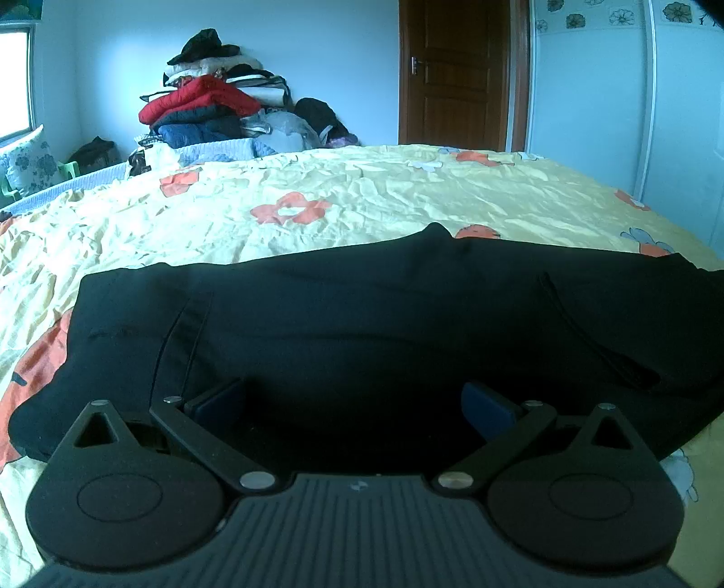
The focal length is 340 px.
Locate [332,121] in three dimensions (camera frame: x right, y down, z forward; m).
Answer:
(-0.182, -1.232, 2.041)

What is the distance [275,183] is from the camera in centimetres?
46.5

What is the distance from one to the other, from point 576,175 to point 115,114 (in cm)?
292.8

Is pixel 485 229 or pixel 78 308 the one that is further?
pixel 485 229

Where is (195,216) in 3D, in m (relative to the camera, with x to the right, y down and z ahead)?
(-0.201, -0.106, 0.367)

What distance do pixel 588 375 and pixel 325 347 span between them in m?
0.139

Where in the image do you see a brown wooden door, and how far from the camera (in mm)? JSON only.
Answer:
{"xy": [457, 73], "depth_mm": 1955}

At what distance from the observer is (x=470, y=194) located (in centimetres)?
41.1

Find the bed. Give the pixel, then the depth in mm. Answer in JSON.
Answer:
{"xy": [362, 199], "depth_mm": 387}

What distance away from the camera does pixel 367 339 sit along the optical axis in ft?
0.523

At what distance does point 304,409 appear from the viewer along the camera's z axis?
0.133m

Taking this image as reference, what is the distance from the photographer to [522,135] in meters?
1.306

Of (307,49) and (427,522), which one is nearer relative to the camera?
(427,522)

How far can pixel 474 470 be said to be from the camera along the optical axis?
0.210ft

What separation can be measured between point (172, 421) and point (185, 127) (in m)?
1.844

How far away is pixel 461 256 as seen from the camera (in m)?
0.227

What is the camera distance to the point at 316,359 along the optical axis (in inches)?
5.94

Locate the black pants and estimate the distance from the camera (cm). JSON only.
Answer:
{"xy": [362, 317], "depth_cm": 17.4}

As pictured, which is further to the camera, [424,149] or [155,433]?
[424,149]

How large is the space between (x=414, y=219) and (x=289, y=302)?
0.648ft
